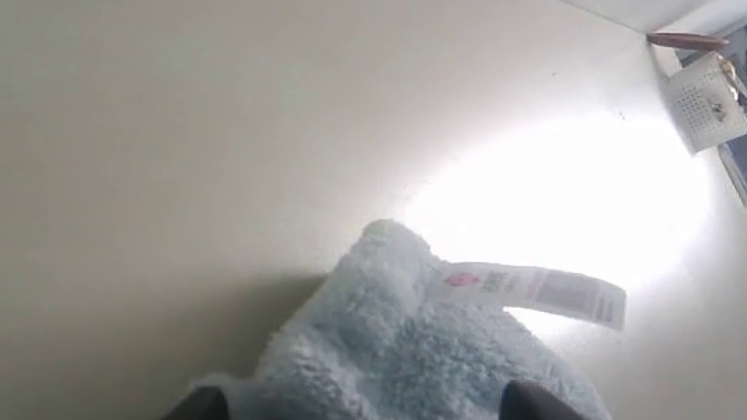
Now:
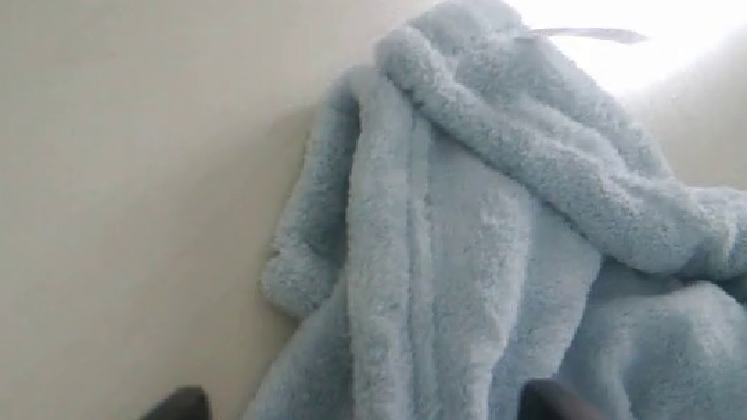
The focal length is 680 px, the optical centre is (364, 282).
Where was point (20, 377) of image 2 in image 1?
out of view
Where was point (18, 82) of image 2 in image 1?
out of view
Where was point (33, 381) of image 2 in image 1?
out of view
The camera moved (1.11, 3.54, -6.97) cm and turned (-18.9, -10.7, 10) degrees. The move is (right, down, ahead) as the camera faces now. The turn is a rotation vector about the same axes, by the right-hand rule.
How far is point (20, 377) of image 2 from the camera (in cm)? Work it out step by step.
Same point in image 1: out of view, so can't triangulate
Depth by eye ≈ 15.3 cm
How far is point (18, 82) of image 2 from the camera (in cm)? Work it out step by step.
Same point in image 1: out of view, so can't triangulate
Depth by eye ≈ 17.1 cm
